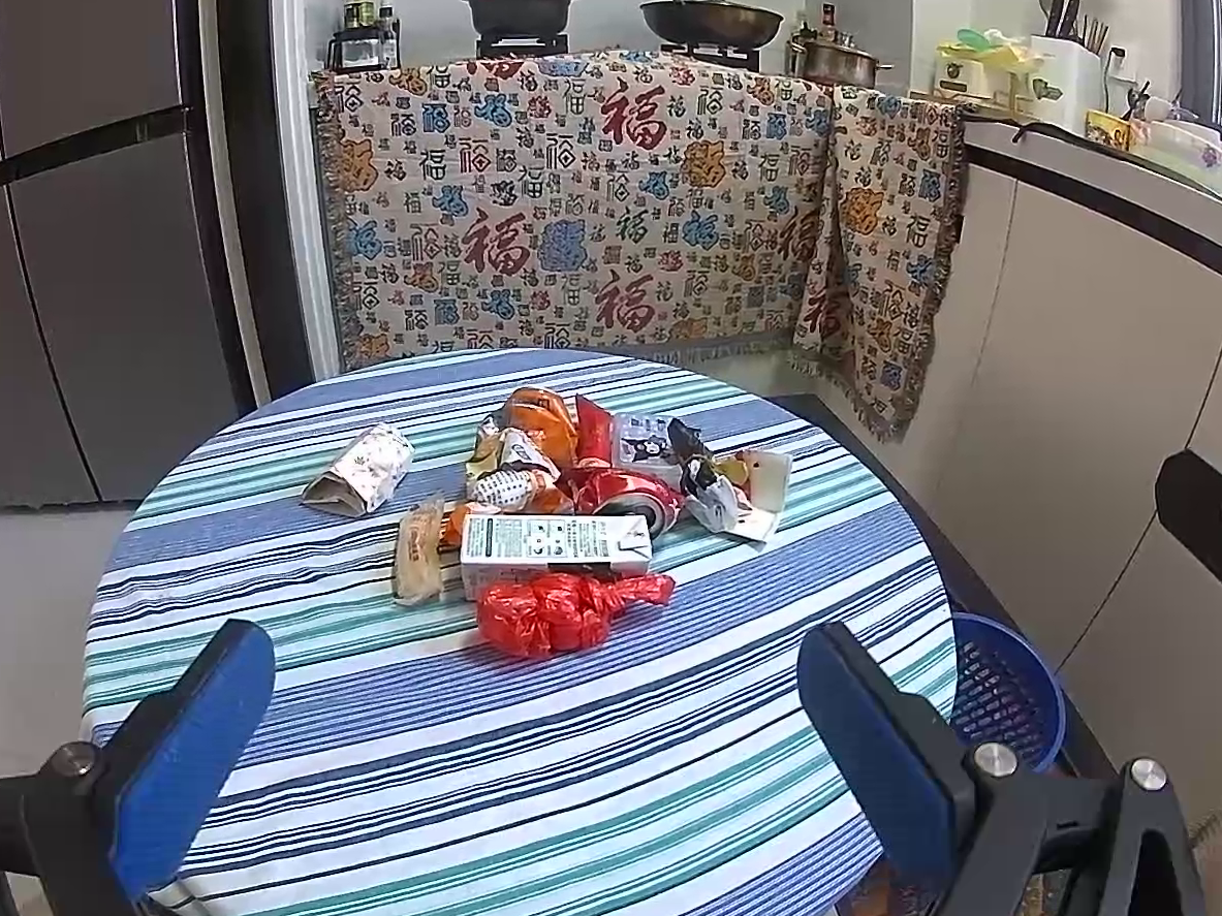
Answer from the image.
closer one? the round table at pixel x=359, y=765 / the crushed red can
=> The round table
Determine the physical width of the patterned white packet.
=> 48mm
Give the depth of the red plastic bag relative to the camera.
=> 353mm
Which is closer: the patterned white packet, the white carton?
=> The white carton
